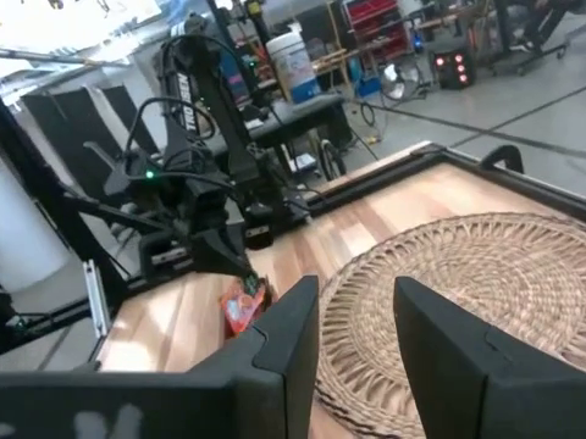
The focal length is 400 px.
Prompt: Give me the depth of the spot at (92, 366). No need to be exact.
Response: 25 inches

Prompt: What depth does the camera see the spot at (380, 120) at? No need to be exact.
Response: 197 inches

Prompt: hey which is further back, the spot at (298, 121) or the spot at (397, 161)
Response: The spot at (298, 121)

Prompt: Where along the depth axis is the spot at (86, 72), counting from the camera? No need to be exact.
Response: 193 inches

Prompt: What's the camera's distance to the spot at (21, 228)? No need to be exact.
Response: 156 inches

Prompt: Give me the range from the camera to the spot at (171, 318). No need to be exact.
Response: 27 inches

